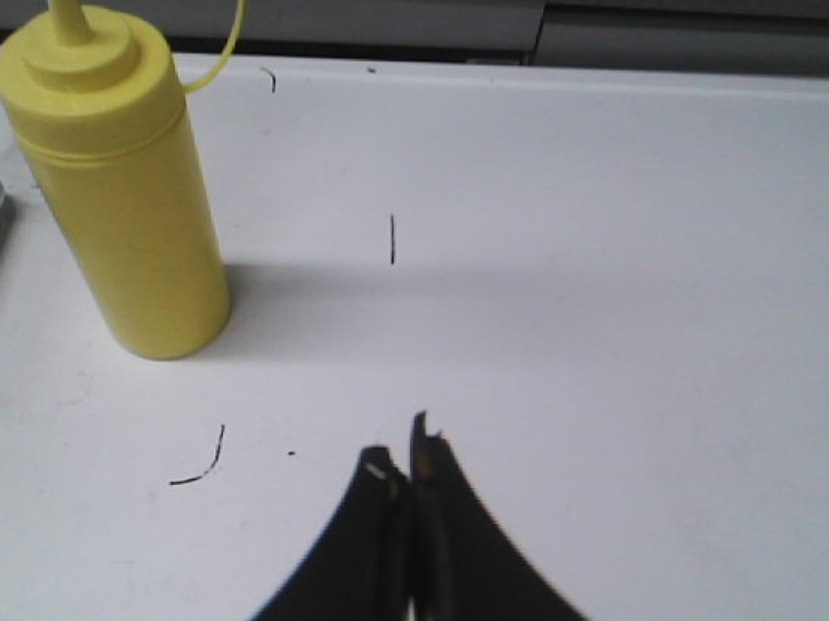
For alignment with the bottle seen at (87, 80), how should the TCP move across and up or down in its own frame? -> left: 106 mm, up: 52 mm
remaining gripper advance to the bottle? -> 159 mm
